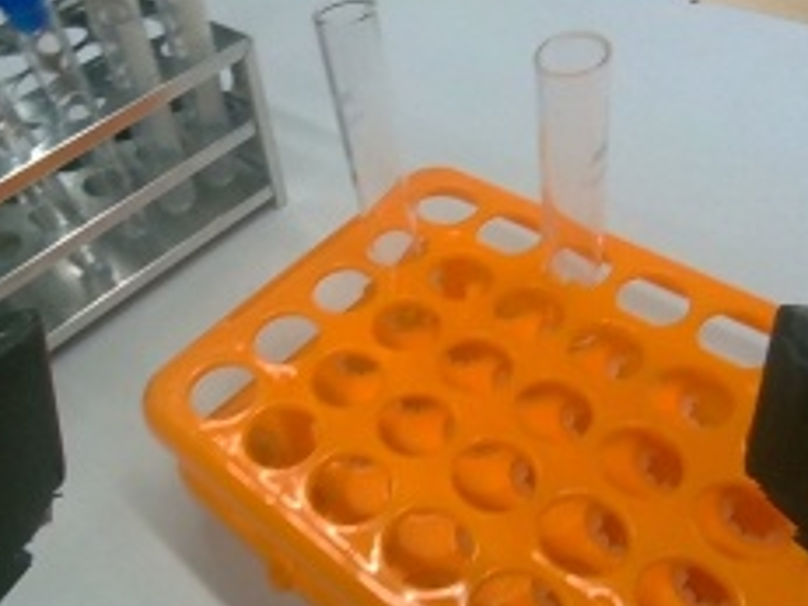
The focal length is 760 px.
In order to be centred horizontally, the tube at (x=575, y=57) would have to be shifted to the left.
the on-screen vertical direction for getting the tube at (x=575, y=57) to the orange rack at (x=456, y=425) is down
